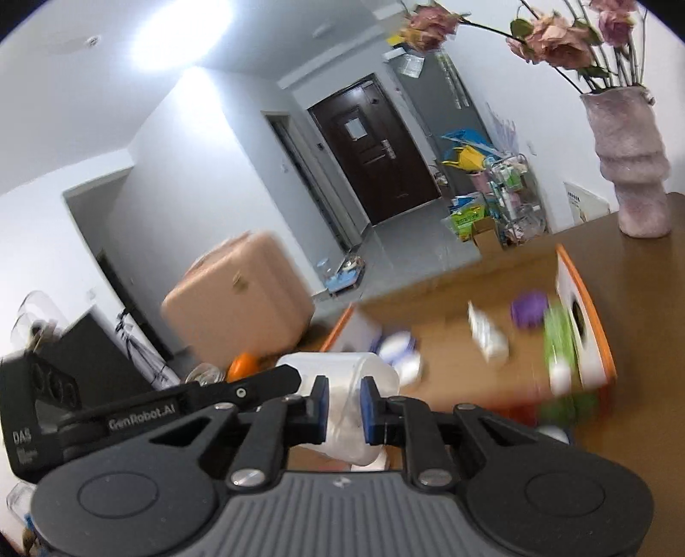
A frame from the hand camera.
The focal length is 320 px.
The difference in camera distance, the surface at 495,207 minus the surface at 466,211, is -1.4 feet.
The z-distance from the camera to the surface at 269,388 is 0.5 feet.
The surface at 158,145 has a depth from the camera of 8.7 feet.
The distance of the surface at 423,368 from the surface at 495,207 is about 7.1 feet.
